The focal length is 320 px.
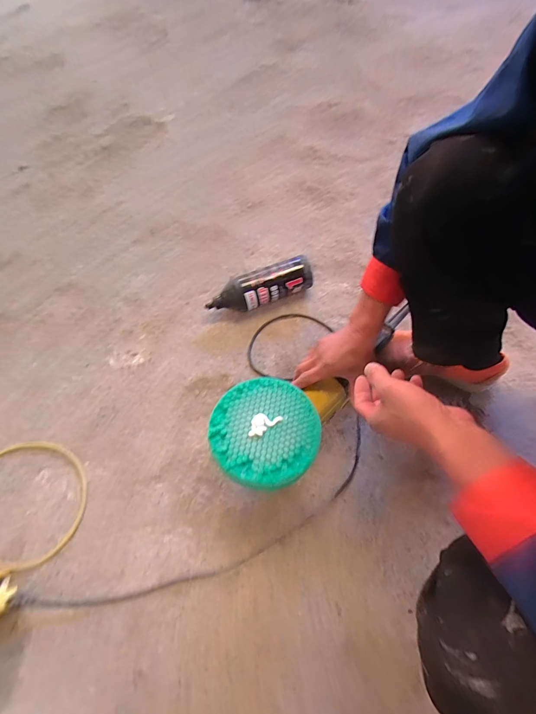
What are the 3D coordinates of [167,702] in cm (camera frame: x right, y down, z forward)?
(-15.2, 52.4, 48.4)

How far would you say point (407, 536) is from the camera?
0.571 meters

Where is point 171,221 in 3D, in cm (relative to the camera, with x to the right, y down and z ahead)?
(-27.7, -38.8, 91.5)

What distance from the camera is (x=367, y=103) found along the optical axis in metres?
1.178

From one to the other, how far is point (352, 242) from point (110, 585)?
92.3cm

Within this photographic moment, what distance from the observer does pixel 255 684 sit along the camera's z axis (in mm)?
493

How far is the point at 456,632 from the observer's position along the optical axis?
27.0 cm

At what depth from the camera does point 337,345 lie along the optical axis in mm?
534

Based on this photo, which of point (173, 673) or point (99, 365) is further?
point (99, 365)

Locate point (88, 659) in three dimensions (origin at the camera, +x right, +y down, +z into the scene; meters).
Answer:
(-0.287, 0.484, 0.512)

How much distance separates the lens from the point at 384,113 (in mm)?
1155

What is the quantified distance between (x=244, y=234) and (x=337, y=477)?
2.196 ft

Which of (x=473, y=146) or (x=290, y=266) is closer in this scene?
(x=473, y=146)

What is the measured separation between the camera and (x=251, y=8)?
1.487 m

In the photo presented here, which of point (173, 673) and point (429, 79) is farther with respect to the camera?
point (429, 79)

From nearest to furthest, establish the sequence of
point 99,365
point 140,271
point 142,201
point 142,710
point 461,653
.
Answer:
point 461,653, point 142,710, point 99,365, point 140,271, point 142,201

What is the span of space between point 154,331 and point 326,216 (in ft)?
1.936

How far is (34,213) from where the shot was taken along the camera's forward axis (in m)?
0.926

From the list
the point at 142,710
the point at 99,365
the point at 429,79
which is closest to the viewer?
the point at 142,710

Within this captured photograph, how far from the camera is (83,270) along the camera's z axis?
2.788ft

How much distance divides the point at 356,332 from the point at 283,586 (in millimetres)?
447

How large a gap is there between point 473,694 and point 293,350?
1.866ft

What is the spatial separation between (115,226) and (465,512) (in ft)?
3.304
